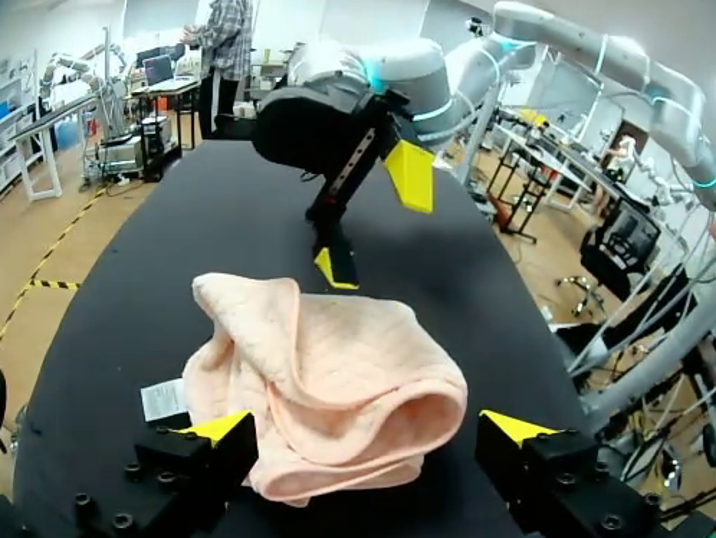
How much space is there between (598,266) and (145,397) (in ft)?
7.133

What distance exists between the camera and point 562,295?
5.810ft

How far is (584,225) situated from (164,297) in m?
4.181

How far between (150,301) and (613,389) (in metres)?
1.395

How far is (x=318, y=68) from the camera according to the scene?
0.269m

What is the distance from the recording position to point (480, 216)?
2.026 feet

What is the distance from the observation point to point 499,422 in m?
0.088

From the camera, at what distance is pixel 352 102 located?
23.9 cm

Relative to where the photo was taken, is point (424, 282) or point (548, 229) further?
point (548, 229)

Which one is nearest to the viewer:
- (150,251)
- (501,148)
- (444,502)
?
(444,502)

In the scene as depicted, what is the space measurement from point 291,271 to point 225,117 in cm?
160.0

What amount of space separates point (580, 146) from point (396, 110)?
5.217m

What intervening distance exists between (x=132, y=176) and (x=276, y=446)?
234.5 cm

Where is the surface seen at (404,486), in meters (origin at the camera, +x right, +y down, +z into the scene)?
(0.039, 0.182, 0.207)

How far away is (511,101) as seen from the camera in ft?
12.336

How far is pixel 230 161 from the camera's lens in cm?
58.4

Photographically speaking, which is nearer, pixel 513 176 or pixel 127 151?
pixel 127 151

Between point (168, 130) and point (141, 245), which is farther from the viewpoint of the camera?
point (168, 130)

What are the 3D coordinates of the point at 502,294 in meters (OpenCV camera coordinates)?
(0.222, 0.035, 0.432)

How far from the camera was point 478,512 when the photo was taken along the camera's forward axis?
191 millimetres

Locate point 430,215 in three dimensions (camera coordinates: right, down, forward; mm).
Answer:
(137, -104, 563)

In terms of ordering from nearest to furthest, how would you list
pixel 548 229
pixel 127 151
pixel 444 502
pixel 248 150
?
1. pixel 444 502
2. pixel 248 150
3. pixel 127 151
4. pixel 548 229

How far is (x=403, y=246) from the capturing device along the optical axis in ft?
1.518
